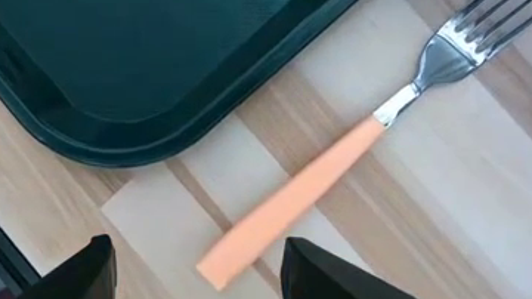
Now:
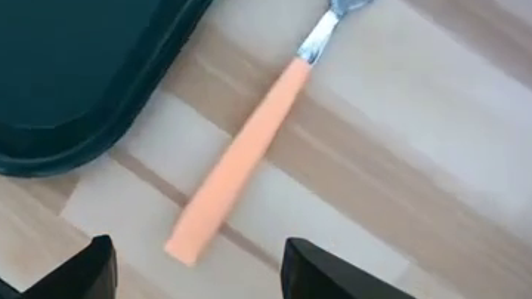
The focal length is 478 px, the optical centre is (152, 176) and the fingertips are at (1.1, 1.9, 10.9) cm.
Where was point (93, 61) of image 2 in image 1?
[175, 71]
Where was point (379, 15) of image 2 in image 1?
[461, 96]
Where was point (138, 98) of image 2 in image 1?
[212, 116]
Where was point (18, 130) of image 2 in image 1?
[83, 116]
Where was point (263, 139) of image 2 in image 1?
[320, 186]
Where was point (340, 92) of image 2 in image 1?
[405, 160]
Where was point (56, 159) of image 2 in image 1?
[114, 152]
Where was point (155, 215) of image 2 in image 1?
[195, 233]
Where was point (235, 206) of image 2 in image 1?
[275, 243]
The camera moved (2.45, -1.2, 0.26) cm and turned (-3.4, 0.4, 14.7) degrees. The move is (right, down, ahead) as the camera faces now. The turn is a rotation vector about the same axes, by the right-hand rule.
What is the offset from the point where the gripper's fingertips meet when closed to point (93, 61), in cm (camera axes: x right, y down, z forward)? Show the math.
Match in image 1: (175, 71)
Lens distortion: small
Corrected for the turn = (175, 71) rotated by (3.4, -0.4, -14.7) degrees = (141, 39)
Parallax in x = 141 - 93 = 48 px
Pixels from centre = 141 - 152 = -11 px
Depth = (focal length * move right - pixels from centre * move ahead) / parallax = (478 * 2.45 - (-11) * 0.26) / 48 = (1171.1 - (-2.86)) / 48 = 1173.96 / 48 = 24.5 cm
Right of the camera = (x - centre x) * depth / focal length = (93 - 152) * 24.5 / 478 = -3.0 cm
Down from the camera = (y - centre y) * depth / focal length = (61 - 176) * 24.5 / 478 = -5.9 cm
From the fingertips = (right, down, depth) - fingertips = (-3.0, -5.9, 24.5) - (1.1, 1.9, 10.9) = (-4.1, -7.8, 13.6) cm
Would closing now pinch that exact spot? no
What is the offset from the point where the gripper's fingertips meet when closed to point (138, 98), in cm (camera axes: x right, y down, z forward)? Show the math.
Match in image 1: (212, 116)
Lens distortion: small
Corrected for the turn = (212, 116) rotated by (3.4, -0.4, -14.7) degrees = (188, 74)
Parallax in x = 188 - 138 = 50 px
Pixels from centre = 188 - 152 = 36 px
Depth = (focal length * move right - pixels from centre * move ahead) / parallax = (478 * 2.45 - 36 * 0.26) / 50 = (1171.1 - 9.36) / 50 = 1161.74 / 50 = 23.2 cm
Right of the camera = (x - centre x) * depth / focal length = (138 - 152) * 23.2 / 478 = -0.7 cm
Down from the camera = (y - centre y) * depth / focal length = (98 - 176) * 23.2 / 478 = -3.8 cm
From the fingertips = (right, down, depth) - fingertips = (-0.7, -3.8, 23.2) - (1.1, 1.9, 10.9) = (-1.8, -5.7, 12.3) cm
Would closing now pinch that exact spot? no
